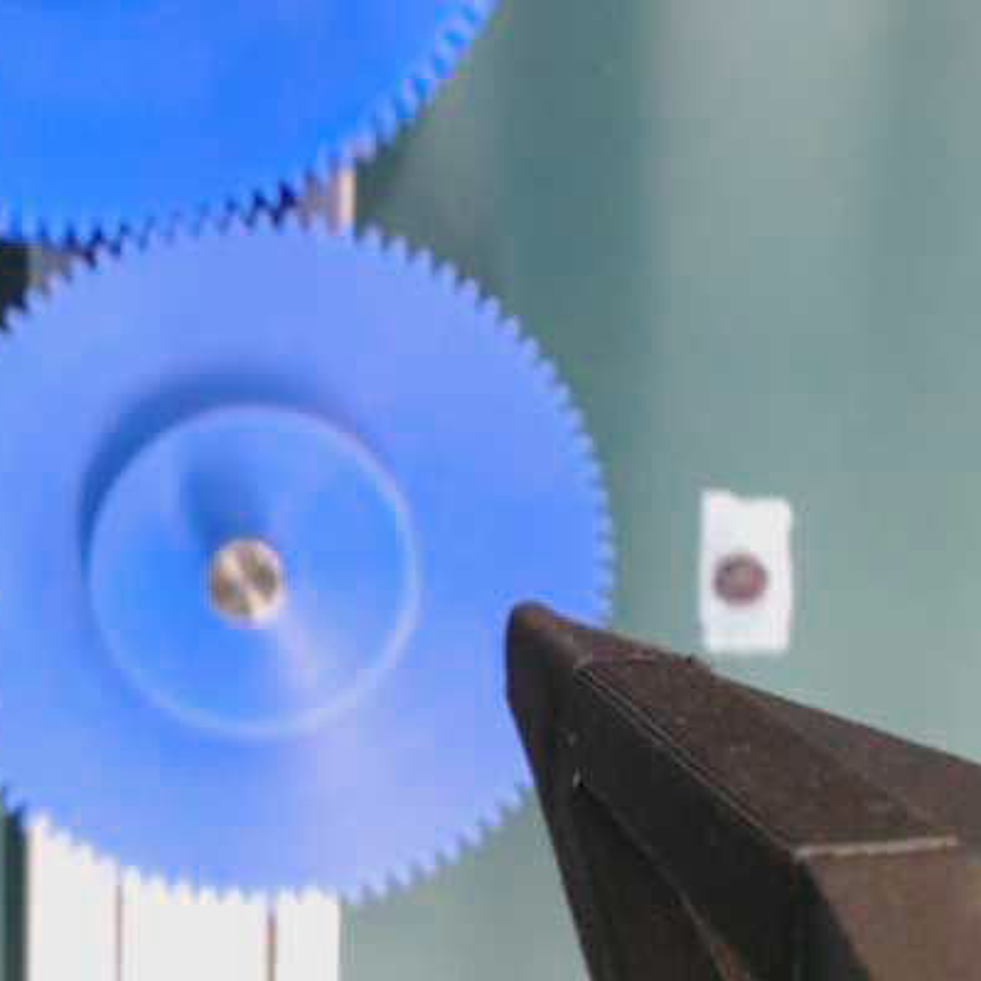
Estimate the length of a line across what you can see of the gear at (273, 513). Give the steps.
Physical size ≈ 11.6 cm
Opposite edges: (113, 857), (397, 247)
Size in pixels = √((397 − 113)² + (857 − 247)²) = 673 px
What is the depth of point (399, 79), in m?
0.26
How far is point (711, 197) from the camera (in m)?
0.31
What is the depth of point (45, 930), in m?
0.32
